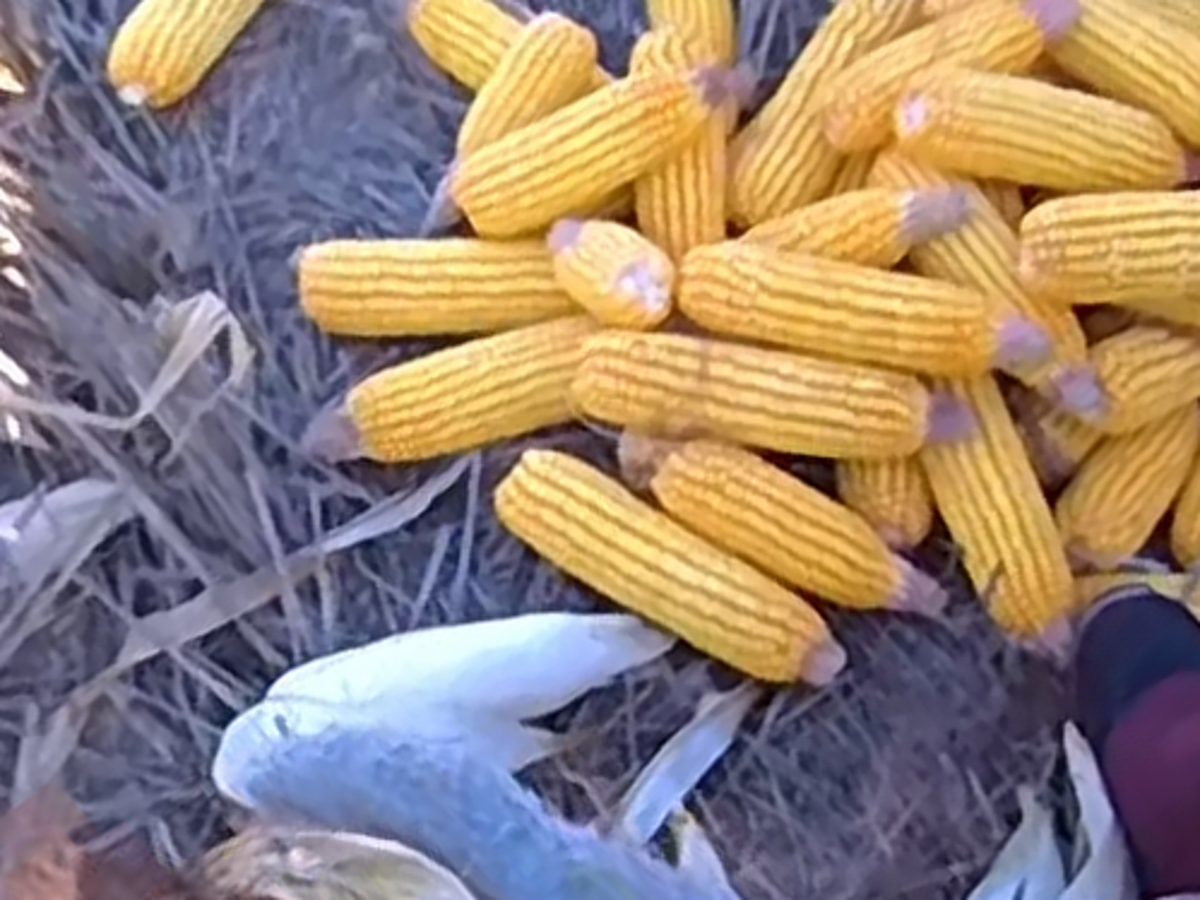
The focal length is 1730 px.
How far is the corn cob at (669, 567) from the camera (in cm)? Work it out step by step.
Opposite edges: (506, 474), (833, 678)
Actual size ≈ 21.3 cm
Size in pixels = √((833 - 506)² + (678 - 474)²) = 385 px
Distance = focal length × actual size / size in pixels = 1730 × 21.3 / 385 = 95.7 cm
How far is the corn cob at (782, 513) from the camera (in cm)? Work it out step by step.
Opposite edges: (621, 439), (941, 610)
Actual size ≈ 20.4 cm
Size in pixels = √((941 - 621)² + (610 - 439)²) = 363 px
Distance = focal length × actual size / size in pixels = 1730 × 20.4 / 363 = 97.2 cm
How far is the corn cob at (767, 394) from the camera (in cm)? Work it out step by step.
Opposite edges: (571, 372), (964, 427)
Actual size ≈ 22.2 cm
Size in pixels = √((964 - 571)² + (427 - 372)²) = 397 px
Distance = focal length × actual size / size in pixels = 1730 × 22.2 / 397 = 96.7 cm
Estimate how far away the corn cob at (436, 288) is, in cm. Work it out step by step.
Opposite edges: (297, 294), (563, 290)
Actual size ≈ 16.1 cm
Size in pixels = √((563 - 297)² + (294 - 290)²) = 266 px
Distance = focal length × actual size / size in pixels = 1730 × 16.1 / 266 = 104.7 cm
